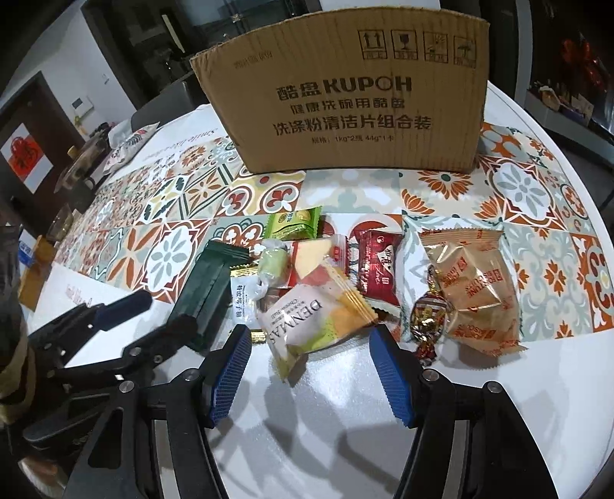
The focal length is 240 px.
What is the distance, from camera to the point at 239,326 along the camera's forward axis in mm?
114

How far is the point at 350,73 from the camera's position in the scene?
0.406ft

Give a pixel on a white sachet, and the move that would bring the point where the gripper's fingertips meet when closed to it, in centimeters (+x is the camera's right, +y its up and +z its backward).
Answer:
(241,303), offset (-4.8, 1.0, -2.6)

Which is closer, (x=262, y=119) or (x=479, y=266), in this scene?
(x=479, y=266)

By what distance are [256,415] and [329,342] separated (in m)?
0.071

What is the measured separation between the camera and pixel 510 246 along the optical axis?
0.133m

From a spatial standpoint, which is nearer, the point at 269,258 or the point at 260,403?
the point at 260,403

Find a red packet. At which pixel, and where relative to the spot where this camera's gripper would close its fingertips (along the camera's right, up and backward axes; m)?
(378, 269), offset (0.039, 0.034, -0.006)

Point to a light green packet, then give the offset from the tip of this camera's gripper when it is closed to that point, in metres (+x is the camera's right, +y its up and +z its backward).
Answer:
(294,224), offset (-0.013, 0.067, -0.047)

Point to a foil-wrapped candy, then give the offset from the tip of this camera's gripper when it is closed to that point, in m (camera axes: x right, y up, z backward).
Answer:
(428, 313), offset (0.063, 0.010, 0.012)

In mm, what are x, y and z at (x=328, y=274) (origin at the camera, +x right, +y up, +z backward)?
(10, -6, -132)

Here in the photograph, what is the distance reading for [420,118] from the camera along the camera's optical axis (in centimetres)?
14.2

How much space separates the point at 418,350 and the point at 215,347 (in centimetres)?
13.6

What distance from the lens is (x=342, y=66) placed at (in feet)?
0.392

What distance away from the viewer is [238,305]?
154 millimetres

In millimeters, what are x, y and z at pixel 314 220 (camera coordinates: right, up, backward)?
(3, 33, -176)

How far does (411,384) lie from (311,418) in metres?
0.077

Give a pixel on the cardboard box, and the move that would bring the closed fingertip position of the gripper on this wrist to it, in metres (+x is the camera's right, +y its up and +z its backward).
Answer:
(353, 96), offset (0.031, 0.161, -0.012)

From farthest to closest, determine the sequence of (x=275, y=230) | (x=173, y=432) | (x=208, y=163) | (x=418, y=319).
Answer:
1. (x=208, y=163)
2. (x=275, y=230)
3. (x=418, y=319)
4. (x=173, y=432)

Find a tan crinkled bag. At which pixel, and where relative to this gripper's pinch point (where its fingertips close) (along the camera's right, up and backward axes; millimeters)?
(473,288), offset (80, 25, 32)

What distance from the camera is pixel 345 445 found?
105 mm

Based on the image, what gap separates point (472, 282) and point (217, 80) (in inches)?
8.96

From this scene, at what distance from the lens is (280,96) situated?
15.1 centimetres
